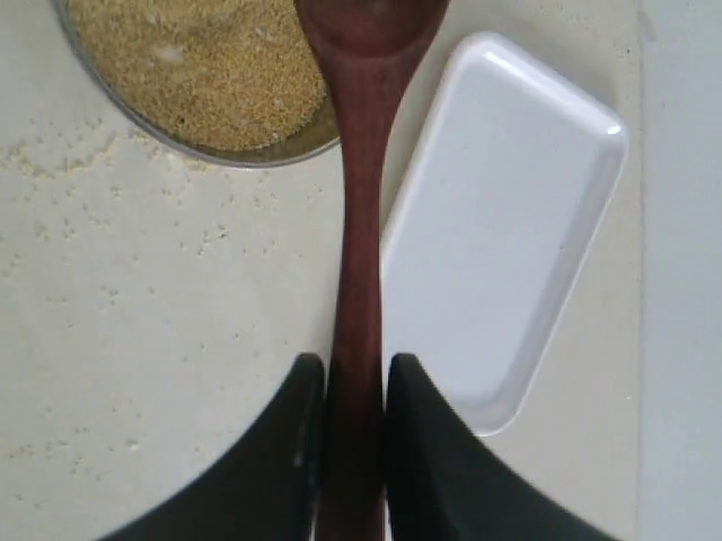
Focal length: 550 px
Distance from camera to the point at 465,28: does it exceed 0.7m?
No.
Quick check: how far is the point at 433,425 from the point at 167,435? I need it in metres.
0.257m.
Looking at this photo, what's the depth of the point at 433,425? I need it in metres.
0.087m.
